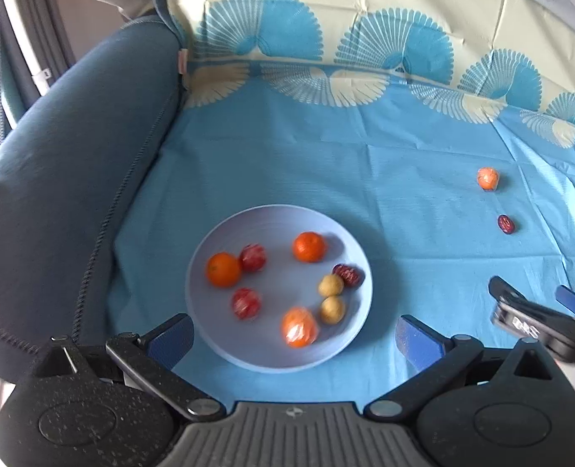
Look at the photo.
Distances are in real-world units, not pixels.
### need distance the point at [236, 208] to the point at [481, 103]
Roughly 23.0 inches

### which of the point at [394, 44] and the point at [79, 228] does the camera see from farther away
The point at [394, 44]

### How far into the scene is the point at [412, 342], counting from the camera?
Roughly 4.5 inches

